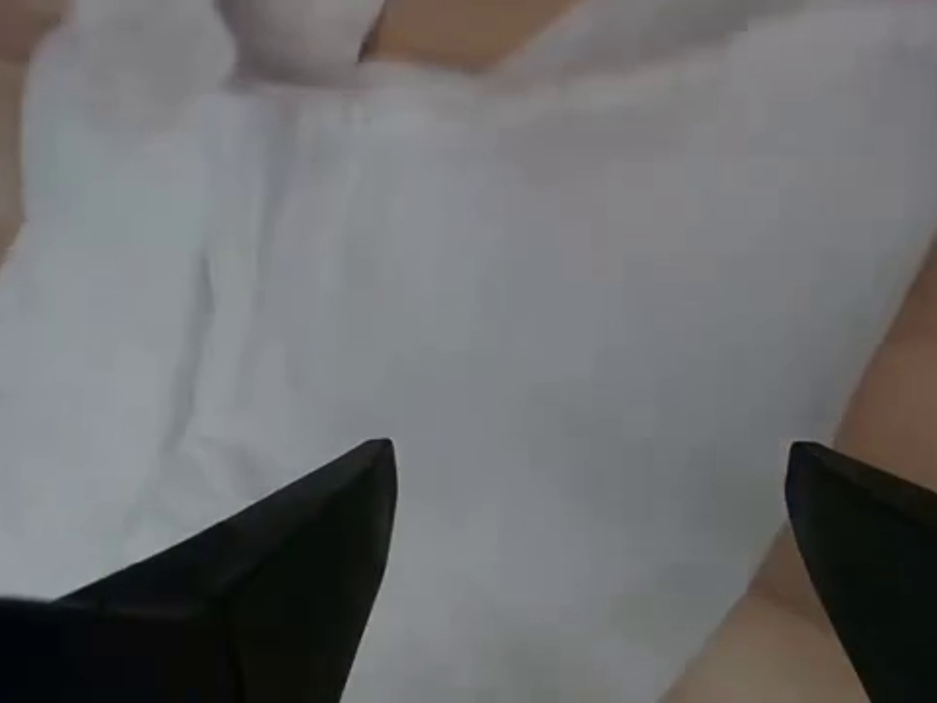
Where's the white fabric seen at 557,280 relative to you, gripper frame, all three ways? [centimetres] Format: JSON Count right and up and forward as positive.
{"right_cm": -0.4, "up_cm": 1.8, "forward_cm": 5.7}
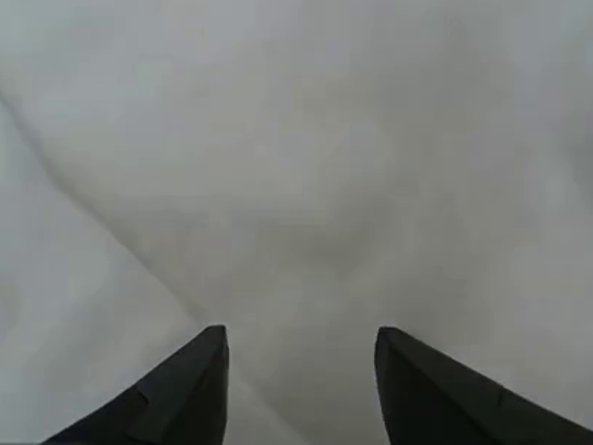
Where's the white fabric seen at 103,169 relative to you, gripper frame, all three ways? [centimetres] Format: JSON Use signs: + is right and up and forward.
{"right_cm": -6.0, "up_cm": 2.9, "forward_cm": 5.8}
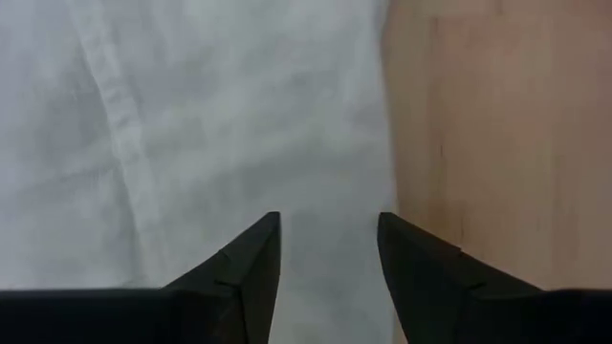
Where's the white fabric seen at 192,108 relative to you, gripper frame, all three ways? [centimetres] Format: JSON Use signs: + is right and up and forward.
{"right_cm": -5.4, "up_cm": 3.9, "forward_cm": 2.2}
